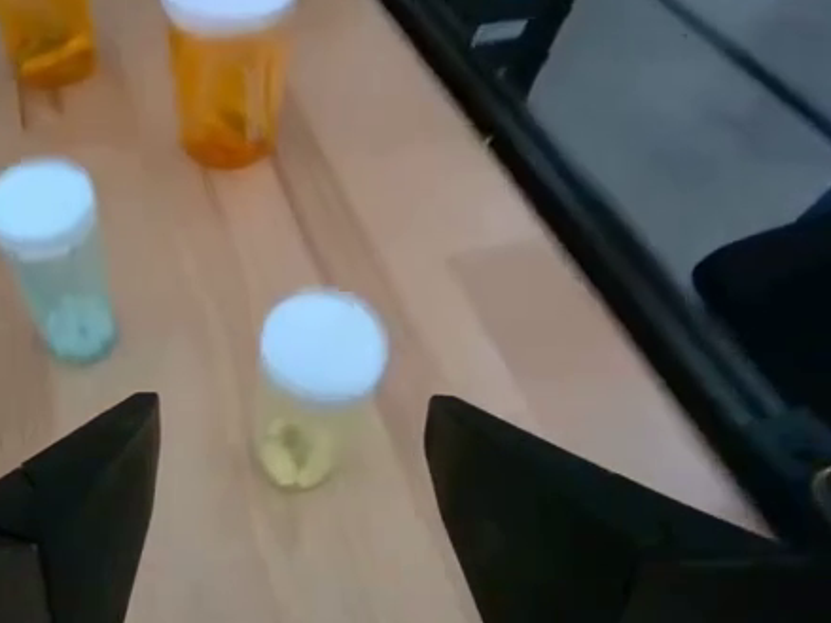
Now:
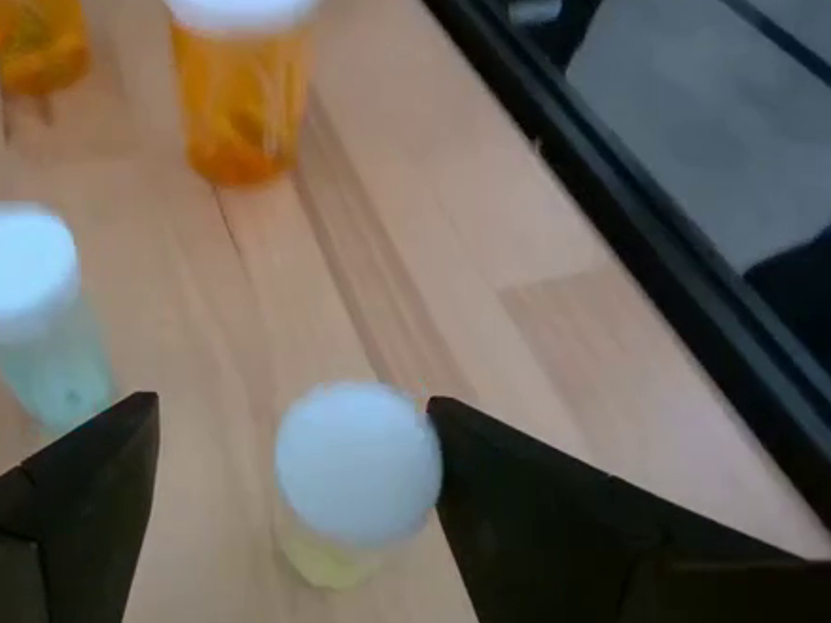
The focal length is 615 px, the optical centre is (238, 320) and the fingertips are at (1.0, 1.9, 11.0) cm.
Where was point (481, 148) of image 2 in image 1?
[440, 146]
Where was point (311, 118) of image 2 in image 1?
[288, 115]
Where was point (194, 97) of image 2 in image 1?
[186, 90]
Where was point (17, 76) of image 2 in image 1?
[33, 73]
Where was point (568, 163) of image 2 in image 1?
[515, 162]
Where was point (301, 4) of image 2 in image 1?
[279, 12]
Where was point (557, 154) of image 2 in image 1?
[507, 154]
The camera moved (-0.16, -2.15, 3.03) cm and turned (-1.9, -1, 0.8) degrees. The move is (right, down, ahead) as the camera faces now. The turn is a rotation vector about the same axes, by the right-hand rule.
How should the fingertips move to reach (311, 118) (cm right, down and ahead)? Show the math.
In image 1: (288, 115)
Lens distortion: small
Without the rotation = (288, 115) rotated by (1.9, 1, -0.8) degrees = (296, 91)
Parallax in y = 91 − 118 = -27 px
Pixels from centre = 91 − 320 = -229 px
Depth = (focal length × move down − pixels from centre × move ahead) / parallax = (615 × (-2.15) − (-229) × 3.03) / (-27) = (-1322.25 − (-693.87)) / (-27) = -628.38 / (-27) = 23.3 cm
Right of the camera = (x − centre x) × depth / focal length = (311 − 238) × 23.3 / 615 = 2.8 cm
Down from the camera = (y − centre y) × depth / focal length = (118 − 320) × 23.3 / 615 = -7.7 cm
Offset = (right, down, depth) − fingertips = (2.8, -7.7, 23.3) − (1.0, 1.9, 11.0) = (1.8, -9.6, 12.3) cm
Between the fingers? no
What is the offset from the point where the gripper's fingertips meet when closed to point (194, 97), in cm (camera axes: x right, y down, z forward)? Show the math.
In image 1: (186, 90)
Lens distortion: small
Without the rotation = (186, 90) rotated by (1.9, 1, -0.8) degrees = (193, 67)
Parallax in y = 67 − 97 = -30 px
Pixels from centre = 67 − 320 = -253 px
Depth = (focal length × move down − pixels from centre × move ahead) / parallax = (615 × (-2.15) − (-253) × 3.03) / (-30) = (-1322.25 − (-766.59)) / (-30) = -555.66 / (-30) = 18.5 cm
Right of the camera = (x − centre x) × depth / focal length = (194 − 238) × 18.5 / 615 = -1.3 cm
Down from the camera = (y − centre y) × depth / focal length = (97 − 320) × 18.5 / 615 = -6.7 cm
Offset = (right, down, depth) − fingertips = (-1.3, -6.7, 18.5) − (1.0, 1.9, 11.0) = (-2.3, -8.6, 7.5) cm
Between the fingers? no
